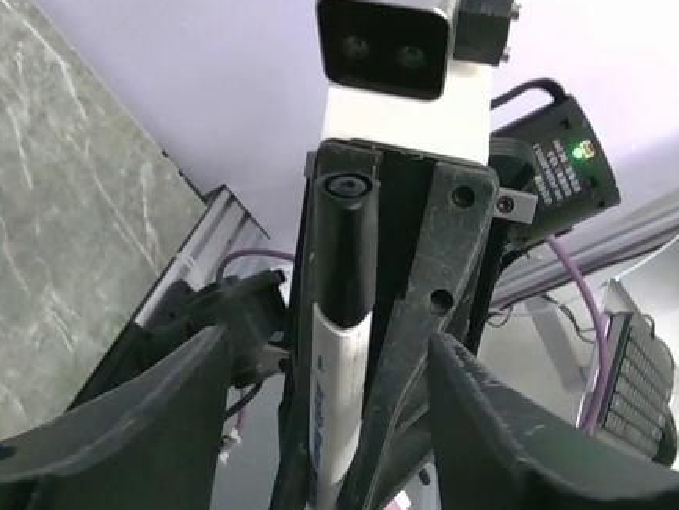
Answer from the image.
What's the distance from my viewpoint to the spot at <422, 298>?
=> 18.2 cm
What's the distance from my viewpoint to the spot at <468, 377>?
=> 10.8 cm
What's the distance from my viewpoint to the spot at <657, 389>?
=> 76.2 cm
